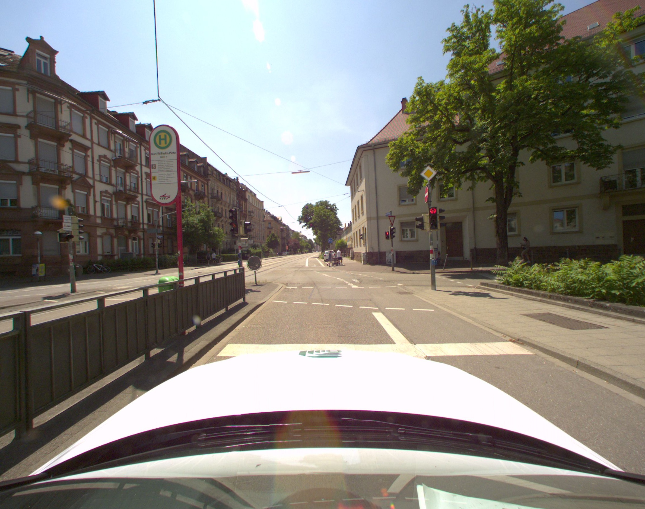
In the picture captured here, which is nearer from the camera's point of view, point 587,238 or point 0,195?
point 587,238

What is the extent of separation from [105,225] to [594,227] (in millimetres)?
39938

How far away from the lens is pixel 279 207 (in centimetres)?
2437

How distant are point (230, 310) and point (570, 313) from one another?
7.51 metres

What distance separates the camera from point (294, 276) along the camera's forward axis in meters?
15.7

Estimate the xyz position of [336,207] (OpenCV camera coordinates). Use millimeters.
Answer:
(3423, -11177, 63717)

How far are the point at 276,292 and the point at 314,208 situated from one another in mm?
51787

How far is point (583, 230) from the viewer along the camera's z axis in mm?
16647

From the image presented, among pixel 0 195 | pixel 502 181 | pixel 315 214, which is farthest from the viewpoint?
pixel 315 214

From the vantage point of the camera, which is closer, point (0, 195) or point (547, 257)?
point (547, 257)

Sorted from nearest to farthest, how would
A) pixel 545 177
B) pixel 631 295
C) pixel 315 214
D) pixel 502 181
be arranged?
pixel 631 295 < pixel 502 181 < pixel 545 177 < pixel 315 214

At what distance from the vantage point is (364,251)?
82.0ft

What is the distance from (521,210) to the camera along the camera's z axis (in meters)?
18.4

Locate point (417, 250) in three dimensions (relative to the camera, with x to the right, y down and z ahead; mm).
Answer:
(7791, -291, 21868)

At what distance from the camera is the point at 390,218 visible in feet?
59.8

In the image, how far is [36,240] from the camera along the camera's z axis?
67.1ft

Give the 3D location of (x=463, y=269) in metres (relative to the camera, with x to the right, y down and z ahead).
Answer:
(8.48, 0.89, 16.08)

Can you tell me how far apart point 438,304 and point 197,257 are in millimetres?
41335

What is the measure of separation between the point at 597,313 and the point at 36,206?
107 feet

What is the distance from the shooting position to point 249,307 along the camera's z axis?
266 inches

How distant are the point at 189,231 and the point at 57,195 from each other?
13.5 m

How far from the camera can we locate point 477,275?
1350cm

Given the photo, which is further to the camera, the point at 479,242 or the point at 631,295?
the point at 479,242
